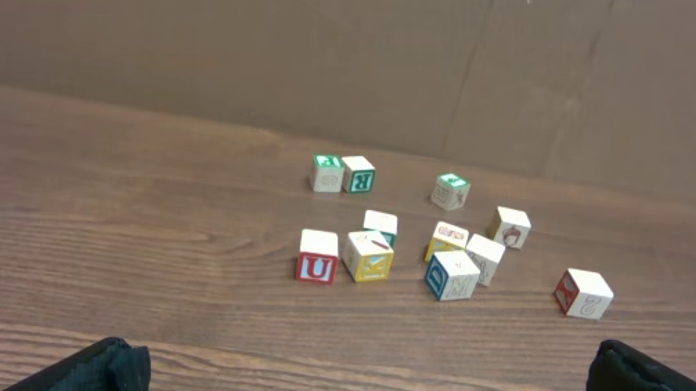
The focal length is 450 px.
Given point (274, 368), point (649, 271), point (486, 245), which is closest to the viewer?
point (274, 368)

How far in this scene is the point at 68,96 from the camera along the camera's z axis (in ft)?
2.034

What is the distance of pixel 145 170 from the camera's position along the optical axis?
46.4 centimetres

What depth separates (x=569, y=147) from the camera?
0.624 meters

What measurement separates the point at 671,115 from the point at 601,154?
98mm

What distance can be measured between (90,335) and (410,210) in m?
0.318

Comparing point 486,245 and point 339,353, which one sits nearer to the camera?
point 339,353

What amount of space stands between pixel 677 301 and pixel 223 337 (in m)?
0.422

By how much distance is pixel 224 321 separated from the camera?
31.0cm

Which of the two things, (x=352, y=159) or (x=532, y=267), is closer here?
(x=532, y=267)

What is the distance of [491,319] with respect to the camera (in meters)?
0.359

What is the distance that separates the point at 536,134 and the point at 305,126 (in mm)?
318

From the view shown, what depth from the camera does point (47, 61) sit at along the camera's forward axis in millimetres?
599

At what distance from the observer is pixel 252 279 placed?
1.152 ft

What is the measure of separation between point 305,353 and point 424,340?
89mm

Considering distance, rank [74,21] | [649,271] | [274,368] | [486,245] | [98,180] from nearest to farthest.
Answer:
[274,368] → [486,245] → [98,180] → [649,271] → [74,21]

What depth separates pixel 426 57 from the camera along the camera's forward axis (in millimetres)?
570

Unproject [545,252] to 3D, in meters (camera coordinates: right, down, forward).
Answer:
(0.205, 0.059, 0.462)

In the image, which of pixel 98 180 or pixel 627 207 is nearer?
pixel 98 180

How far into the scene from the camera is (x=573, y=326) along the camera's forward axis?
36.7cm

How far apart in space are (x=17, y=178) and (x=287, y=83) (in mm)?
318

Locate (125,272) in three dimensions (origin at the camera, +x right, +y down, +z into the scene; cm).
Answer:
(-16.6, 5.8, 33.3)

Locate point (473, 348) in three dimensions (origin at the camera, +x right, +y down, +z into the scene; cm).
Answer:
(9.3, 11.4, 32.8)
